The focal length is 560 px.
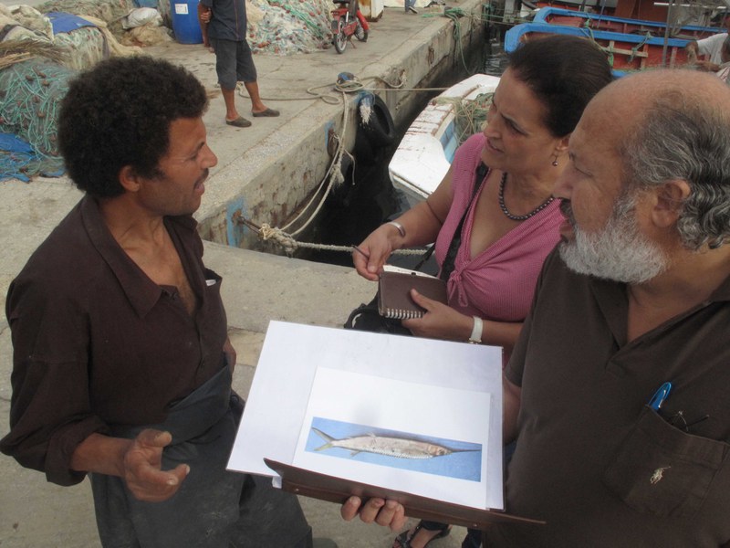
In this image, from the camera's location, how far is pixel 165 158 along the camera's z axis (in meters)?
1.32

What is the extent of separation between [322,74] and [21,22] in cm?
343

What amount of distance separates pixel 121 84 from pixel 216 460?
0.99m

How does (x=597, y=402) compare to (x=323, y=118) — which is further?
(x=323, y=118)

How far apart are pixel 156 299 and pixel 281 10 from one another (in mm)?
8468

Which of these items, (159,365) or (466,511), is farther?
(159,365)

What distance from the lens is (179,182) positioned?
1.37m

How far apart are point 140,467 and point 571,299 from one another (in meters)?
0.94

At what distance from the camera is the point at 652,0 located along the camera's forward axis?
10766 mm

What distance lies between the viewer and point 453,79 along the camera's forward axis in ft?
41.5

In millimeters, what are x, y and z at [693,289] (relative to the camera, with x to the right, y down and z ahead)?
(590, 27, 1004)

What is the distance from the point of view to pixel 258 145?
16.8 ft

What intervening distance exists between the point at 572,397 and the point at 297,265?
246 cm

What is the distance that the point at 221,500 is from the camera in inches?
61.9

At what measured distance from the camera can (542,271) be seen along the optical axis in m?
1.28

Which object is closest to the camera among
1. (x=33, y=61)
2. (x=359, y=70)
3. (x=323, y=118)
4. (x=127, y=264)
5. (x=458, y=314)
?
(x=127, y=264)

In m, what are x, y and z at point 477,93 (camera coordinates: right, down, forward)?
(1.29, -2.06, 6.39)

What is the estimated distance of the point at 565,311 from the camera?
3.86 ft

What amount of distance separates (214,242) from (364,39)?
21.9 feet

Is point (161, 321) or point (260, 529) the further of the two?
point (260, 529)

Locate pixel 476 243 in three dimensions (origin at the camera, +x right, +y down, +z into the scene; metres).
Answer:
(0.34, -0.09, 1.69)

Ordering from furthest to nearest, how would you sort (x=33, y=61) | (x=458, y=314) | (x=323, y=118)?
1. (x=323, y=118)
2. (x=33, y=61)
3. (x=458, y=314)

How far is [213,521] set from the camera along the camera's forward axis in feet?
5.16
